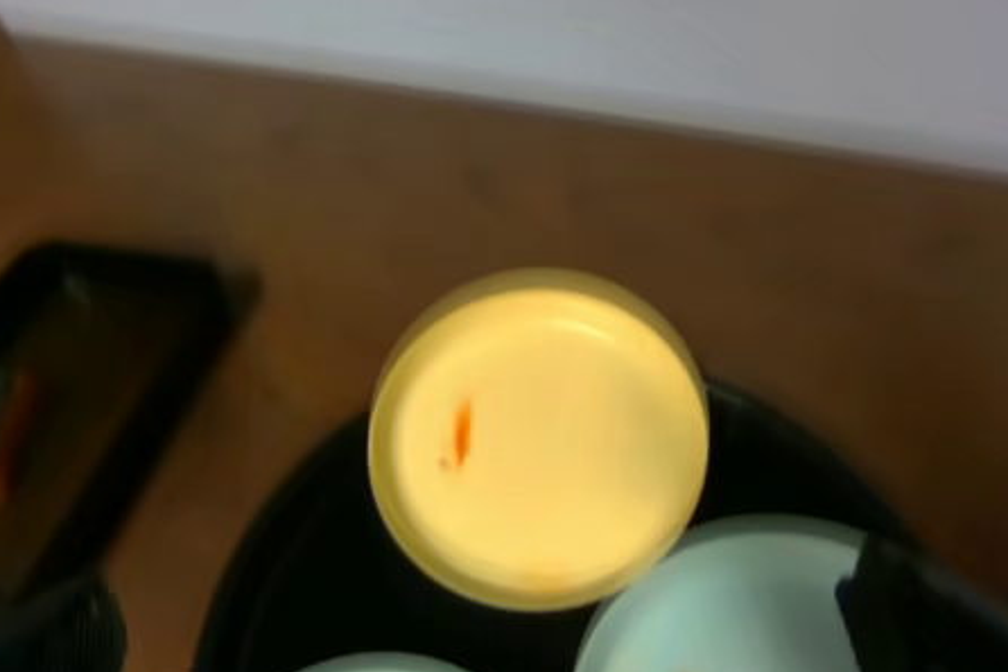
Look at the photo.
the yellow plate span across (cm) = 18.3
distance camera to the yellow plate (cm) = 42.3
